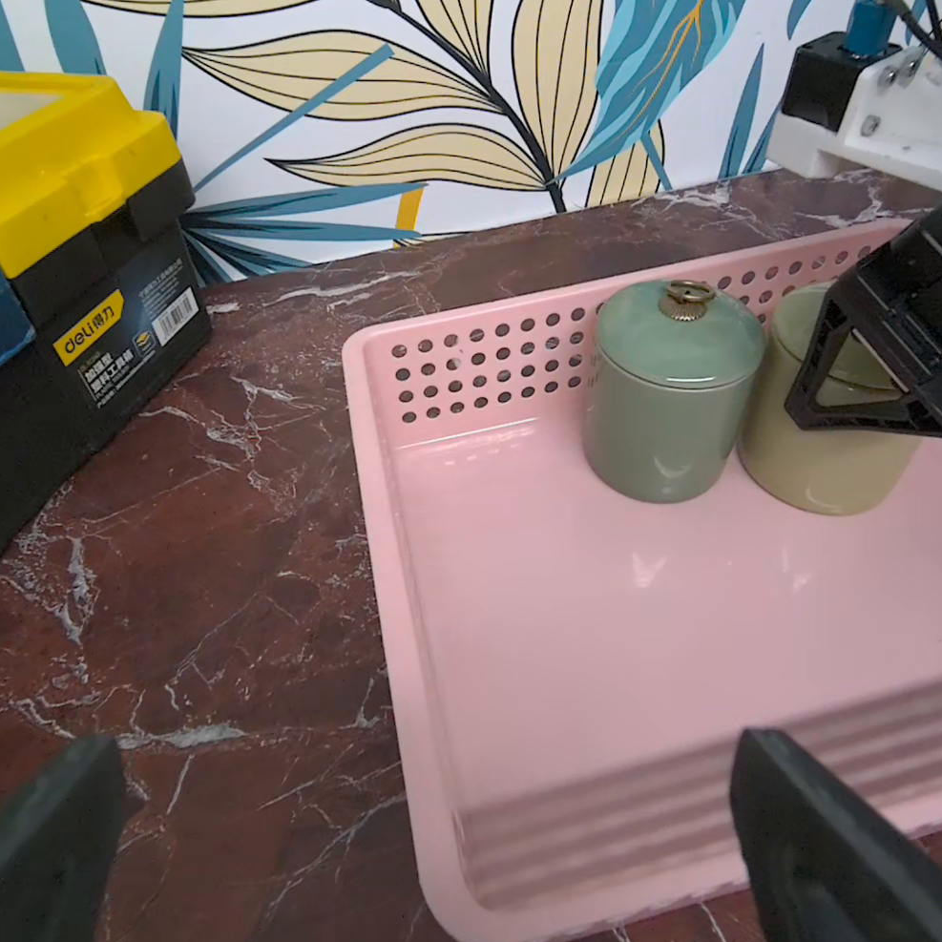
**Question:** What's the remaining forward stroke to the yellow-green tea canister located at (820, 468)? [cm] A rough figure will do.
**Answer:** 20

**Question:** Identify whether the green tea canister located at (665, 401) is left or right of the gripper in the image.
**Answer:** right

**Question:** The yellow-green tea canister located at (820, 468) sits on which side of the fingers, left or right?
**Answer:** right

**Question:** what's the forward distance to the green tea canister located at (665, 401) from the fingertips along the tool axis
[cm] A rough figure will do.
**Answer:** 20

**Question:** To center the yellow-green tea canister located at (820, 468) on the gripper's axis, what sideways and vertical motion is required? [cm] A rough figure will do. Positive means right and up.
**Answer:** 19, -9

